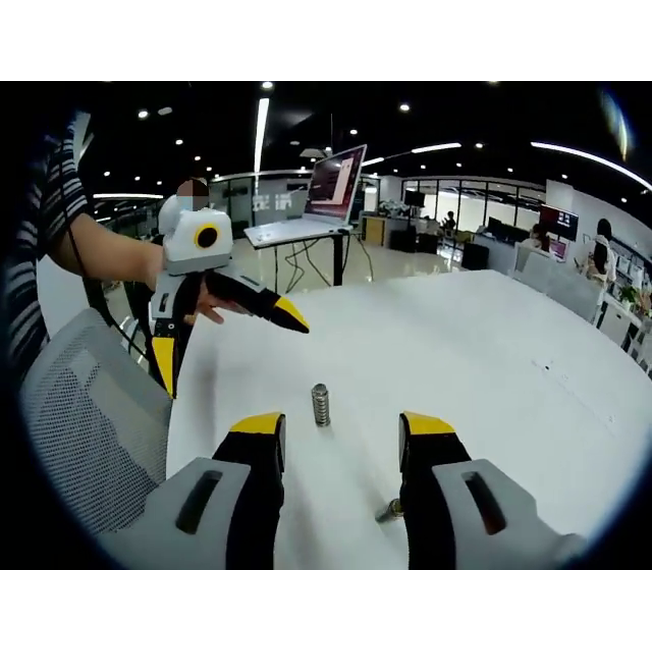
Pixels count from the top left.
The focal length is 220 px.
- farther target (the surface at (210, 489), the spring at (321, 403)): the spring at (321, 403)
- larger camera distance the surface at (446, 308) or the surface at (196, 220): the surface at (446, 308)
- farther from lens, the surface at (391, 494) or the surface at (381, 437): the surface at (381, 437)
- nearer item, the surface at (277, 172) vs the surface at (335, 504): the surface at (335, 504)
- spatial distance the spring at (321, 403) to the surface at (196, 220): 21.9 centimeters
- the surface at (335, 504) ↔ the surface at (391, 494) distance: 5.0 centimeters
